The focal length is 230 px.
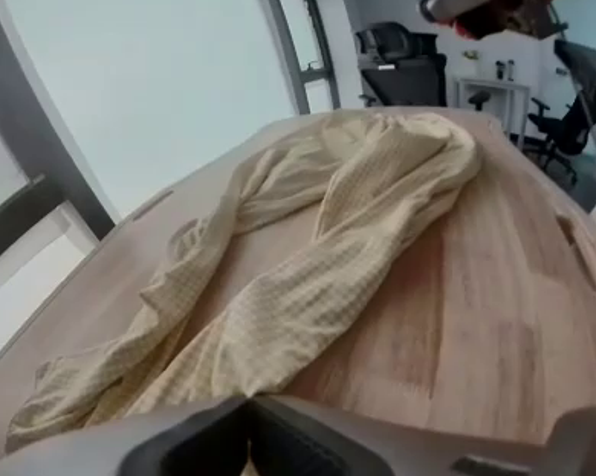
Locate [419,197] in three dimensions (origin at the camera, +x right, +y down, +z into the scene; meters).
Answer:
(0.121, -0.043, 0.229)

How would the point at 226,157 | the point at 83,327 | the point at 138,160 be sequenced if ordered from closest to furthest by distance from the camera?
the point at 83,327 → the point at 226,157 → the point at 138,160

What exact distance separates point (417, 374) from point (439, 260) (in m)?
0.101

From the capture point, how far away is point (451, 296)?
150mm

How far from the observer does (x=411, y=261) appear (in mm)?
186

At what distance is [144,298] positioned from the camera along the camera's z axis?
0.487 ft

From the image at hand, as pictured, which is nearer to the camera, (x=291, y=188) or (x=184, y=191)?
(x=291, y=188)

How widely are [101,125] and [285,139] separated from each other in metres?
0.626

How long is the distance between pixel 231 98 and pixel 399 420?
1398 millimetres

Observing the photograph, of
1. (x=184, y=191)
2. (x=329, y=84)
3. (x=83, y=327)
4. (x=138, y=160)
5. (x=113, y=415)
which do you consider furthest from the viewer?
(x=329, y=84)

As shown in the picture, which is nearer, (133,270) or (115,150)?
(133,270)

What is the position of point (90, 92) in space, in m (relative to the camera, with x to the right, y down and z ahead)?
(-0.641, -0.536, 0.534)

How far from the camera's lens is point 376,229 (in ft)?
0.604

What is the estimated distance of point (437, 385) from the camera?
0.349 feet

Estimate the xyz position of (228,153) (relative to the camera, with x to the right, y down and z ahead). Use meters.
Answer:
(-0.191, -0.250, 0.641)

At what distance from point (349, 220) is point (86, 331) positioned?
301 mm

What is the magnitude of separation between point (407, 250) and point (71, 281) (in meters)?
0.486

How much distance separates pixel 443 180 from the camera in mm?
248

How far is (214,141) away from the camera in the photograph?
1069 mm

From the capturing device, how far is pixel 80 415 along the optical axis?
0.289 ft

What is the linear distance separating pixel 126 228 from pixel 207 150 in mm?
766

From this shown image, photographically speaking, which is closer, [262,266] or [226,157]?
[262,266]

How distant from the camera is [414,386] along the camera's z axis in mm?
107
